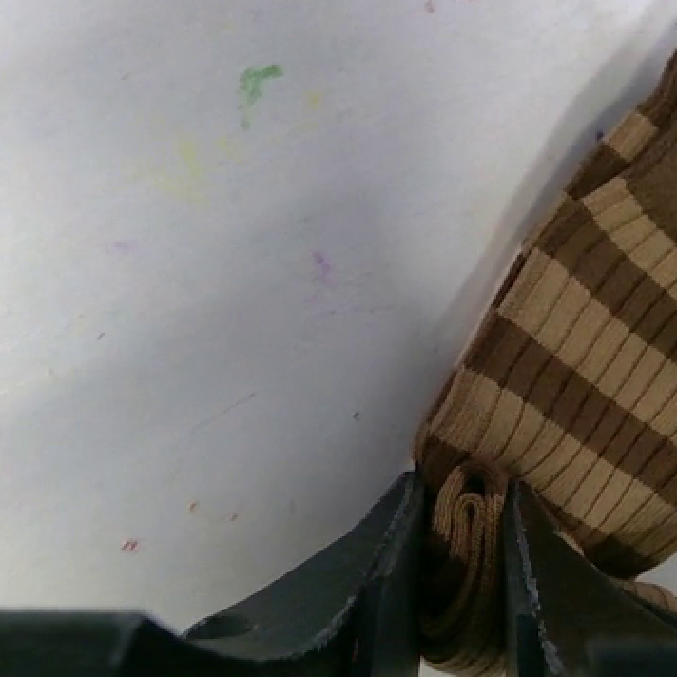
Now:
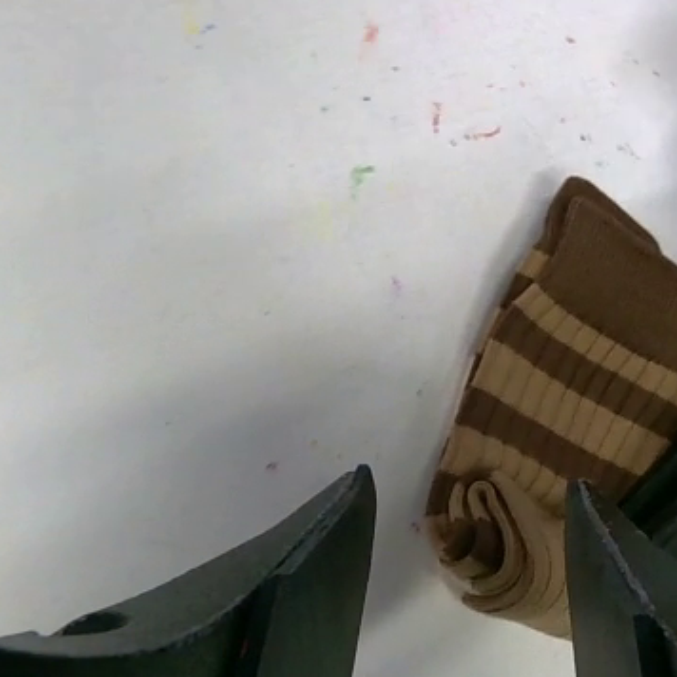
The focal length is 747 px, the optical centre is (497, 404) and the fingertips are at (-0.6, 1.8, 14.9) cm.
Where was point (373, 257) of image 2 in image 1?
[281, 225]
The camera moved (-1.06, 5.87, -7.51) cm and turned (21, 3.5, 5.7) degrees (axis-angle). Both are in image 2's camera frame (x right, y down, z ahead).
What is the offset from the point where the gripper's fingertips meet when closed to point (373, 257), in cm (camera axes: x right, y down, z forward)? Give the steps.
Match in image 1: (281, 225)
Lens distortion: small
Corrected for the turn = (281, 225) rotated by (-21, -3.5, -5.7) degrees = (231, 526)
Disparity in y = 526 - 257 = 269 px
Pixels from centre = 526 - 404 = 122 px
Depth = (focal length * move down - pixels from centre * move ahead) / disparity = (747 * 5.87 - 122 * (-7.51)) / 269 = (4384.89 - (-916.22)) / 269 = 5301.11 / 269 = 19.7 cm
Right of the camera = (x - centre x) * depth / focal length = (373 - 497) * 19.7 / 747 = -3.3 cm
Down from the camera = (y - centre y) * depth / focal length = (257 - 404) * 19.7 / 747 = -3.9 cm
From the fingertips = (right, down, depth) - fingertips = (-3.3, -3.9, 19.7) - (-0.6, 1.8, 14.9) = (-2.7, -5.7, 4.8) cm
If I closed now, would that point be between the fingertips? no
